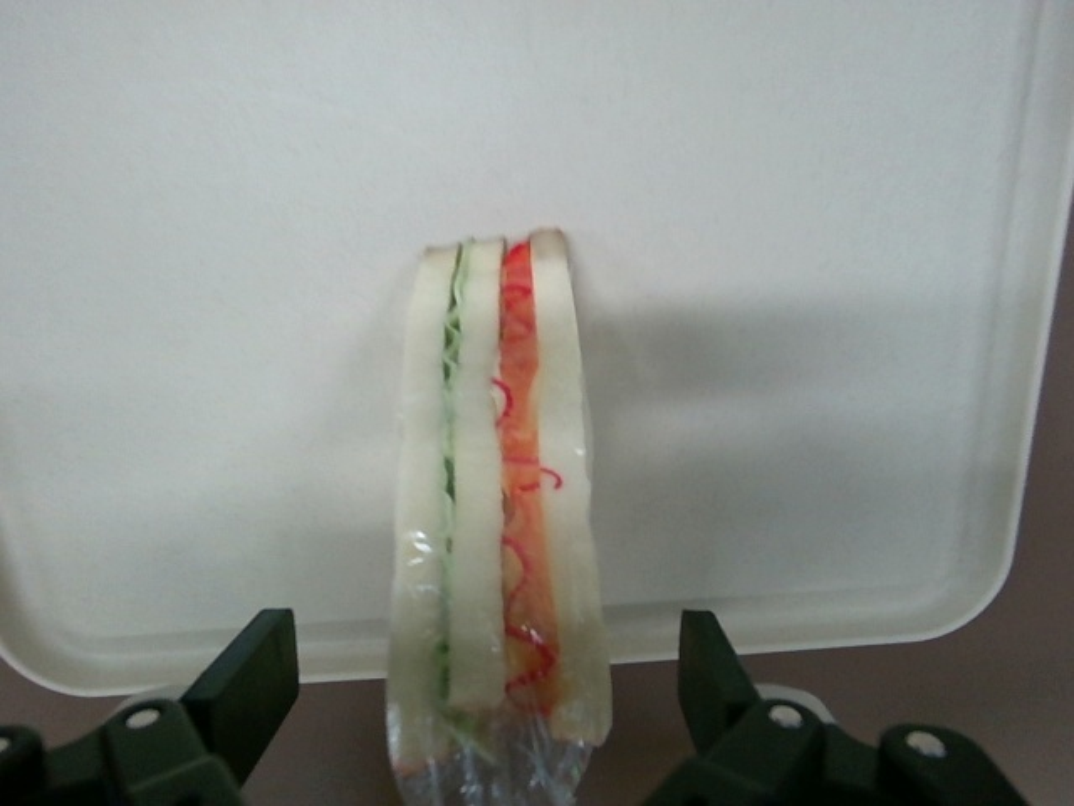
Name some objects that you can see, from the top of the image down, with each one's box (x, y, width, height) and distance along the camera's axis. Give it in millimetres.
- white tray: [0, 0, 1074, 693], 218 mm
- wrapped sandwich: [386, 230, 225, 574], 142 mm

